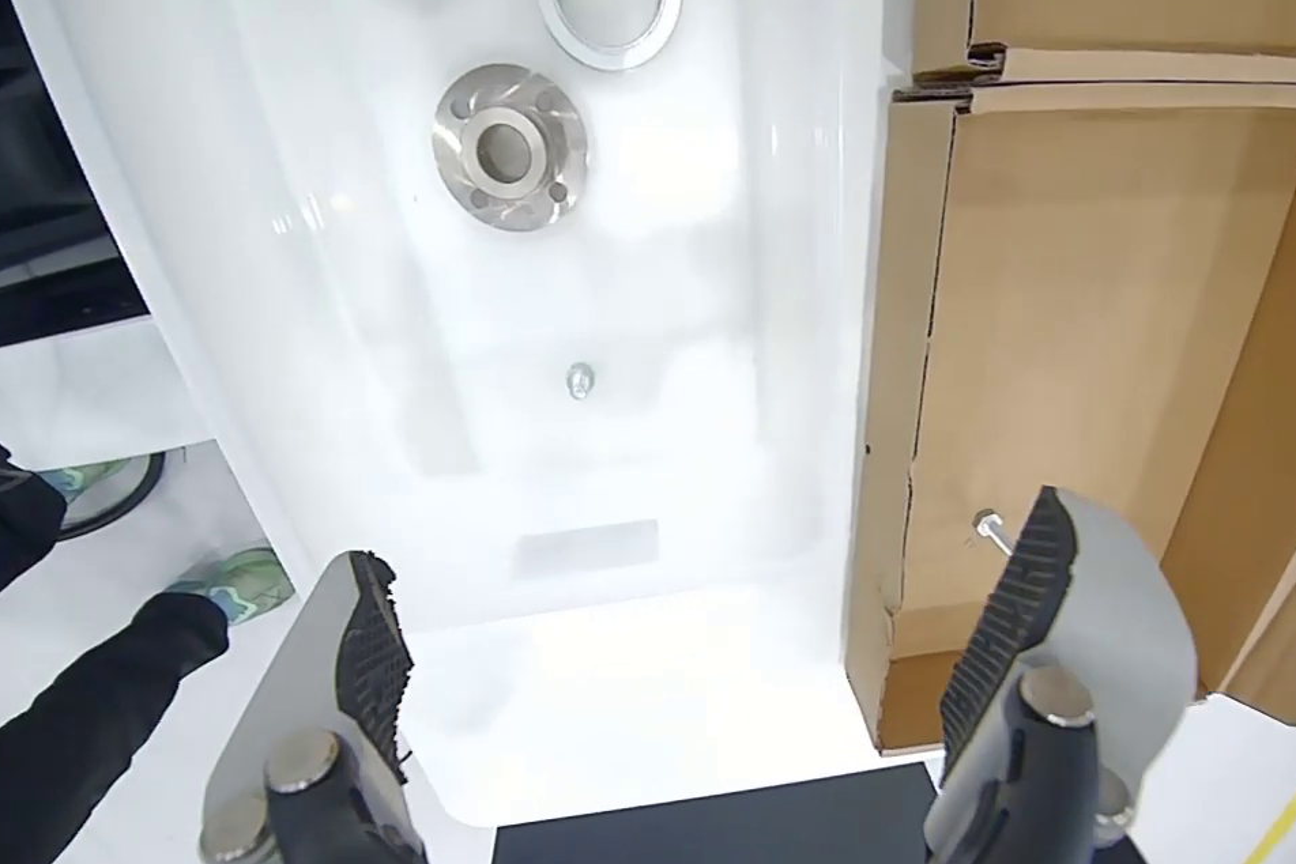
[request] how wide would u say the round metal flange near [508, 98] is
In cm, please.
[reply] About 5.6 centimetres
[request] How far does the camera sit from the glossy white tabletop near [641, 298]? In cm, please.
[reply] About 28.3 centimetres
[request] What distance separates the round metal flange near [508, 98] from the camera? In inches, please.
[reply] About 9.0 inches
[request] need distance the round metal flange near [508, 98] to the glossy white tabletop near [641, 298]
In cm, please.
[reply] About 8.7 centimetres
